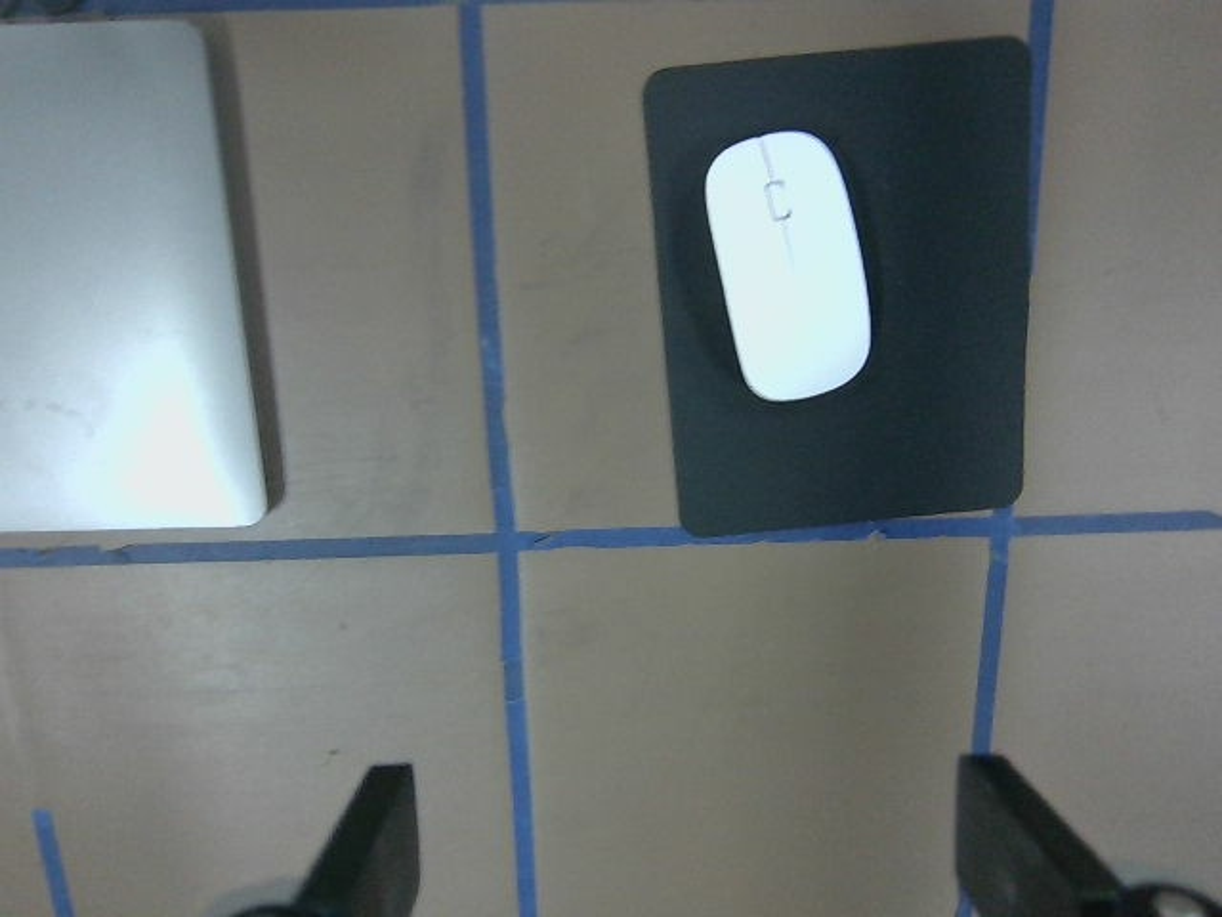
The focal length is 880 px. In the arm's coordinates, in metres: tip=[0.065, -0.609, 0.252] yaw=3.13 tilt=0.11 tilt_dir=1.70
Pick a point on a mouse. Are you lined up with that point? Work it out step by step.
Mouse: pixel (787, 247)
Going straight down, the gripper lands at: (634, 475)
Offset right in the picture ≈ 0.063 m
Offset up in the picture ≈ 0.102 m
Picture right, in the arm's axes = (cos(yaw), sin(yaw)) = (cos(3.13), sin(3.13)) = (-1.000, 0.012)
Picture up, in the arm's axes = (-sin(yaw), cos(yaw)) = (-0.012, -1.000)
Move = offset right · picture right + offset up · picture up = 0.063 · (-1.000, 0.012) + 0.102 · (-0.012, -1.000) = (-0.064, -0.101) m
Goal = tip + move = (0.065, -0.609) + (-0.064, -0.101) = (0.001, -0.710) m
Length of the move = √((-0.064)² + (-0.101)²) = 0.120 m
Lined up (within 0.02 m)? 0.120 ≥ 0.02, so no
